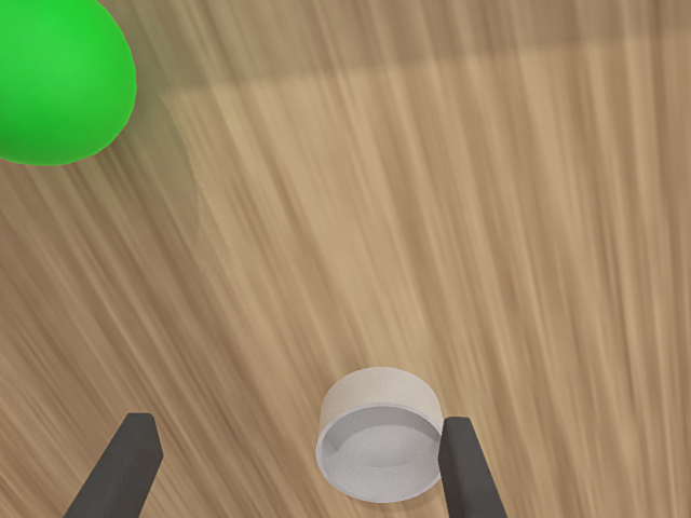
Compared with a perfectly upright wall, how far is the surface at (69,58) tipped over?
40°
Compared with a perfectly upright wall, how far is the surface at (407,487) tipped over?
0°
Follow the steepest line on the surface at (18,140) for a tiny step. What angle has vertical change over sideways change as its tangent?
38°
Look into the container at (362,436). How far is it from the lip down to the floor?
13 mm
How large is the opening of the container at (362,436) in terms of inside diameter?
38 mm
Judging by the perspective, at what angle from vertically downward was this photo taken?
24°
